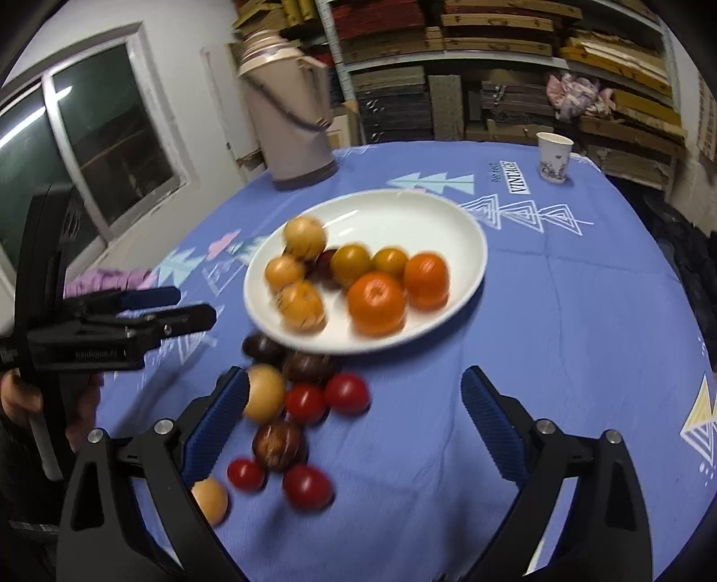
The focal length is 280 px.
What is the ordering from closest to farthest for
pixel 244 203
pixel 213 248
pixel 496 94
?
pixel 213 248 < pixel 244 203 < pixel 496 94

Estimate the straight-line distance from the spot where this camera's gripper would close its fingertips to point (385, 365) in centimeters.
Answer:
9.2

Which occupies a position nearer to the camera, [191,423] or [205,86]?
[191,423]

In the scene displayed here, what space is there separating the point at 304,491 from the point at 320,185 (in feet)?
1.779

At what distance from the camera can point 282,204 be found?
1.683 feet

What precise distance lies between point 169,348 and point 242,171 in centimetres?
154.8

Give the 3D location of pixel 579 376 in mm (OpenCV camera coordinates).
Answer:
(177, 64, 156)

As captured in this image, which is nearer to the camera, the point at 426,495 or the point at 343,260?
the point at 426,495

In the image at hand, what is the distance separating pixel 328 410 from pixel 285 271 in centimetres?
13.3

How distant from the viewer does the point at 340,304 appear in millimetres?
267

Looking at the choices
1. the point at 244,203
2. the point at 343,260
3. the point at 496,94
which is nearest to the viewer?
the point at 343,260

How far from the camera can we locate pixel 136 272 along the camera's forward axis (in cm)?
70.4

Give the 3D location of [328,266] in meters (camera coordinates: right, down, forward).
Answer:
(-0.025, -0.028, 0.266)

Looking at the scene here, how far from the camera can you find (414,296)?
22.4 centimetres

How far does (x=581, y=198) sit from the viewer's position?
32.0 centimetres

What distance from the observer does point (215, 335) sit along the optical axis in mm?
285

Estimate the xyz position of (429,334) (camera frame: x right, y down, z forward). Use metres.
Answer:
(0.064, 0.033, 0.226)

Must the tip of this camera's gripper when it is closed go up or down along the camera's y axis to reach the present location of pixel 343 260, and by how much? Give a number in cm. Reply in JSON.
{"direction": "up", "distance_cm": 6.7}

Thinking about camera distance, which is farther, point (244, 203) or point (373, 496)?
point (244, 203)

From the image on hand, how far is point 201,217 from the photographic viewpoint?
52.90 inches

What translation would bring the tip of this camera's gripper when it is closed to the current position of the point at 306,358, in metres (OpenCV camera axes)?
(-0.036, 0.009, 0.064)

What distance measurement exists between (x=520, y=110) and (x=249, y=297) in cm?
141.8

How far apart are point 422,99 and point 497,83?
40.6 centimetres

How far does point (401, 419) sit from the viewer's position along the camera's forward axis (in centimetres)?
17.9

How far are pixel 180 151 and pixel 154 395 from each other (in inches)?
58.07

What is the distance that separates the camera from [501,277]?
250 mm

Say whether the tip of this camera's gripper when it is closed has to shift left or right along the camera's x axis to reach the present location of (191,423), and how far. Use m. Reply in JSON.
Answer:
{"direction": "left", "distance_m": 0.052}
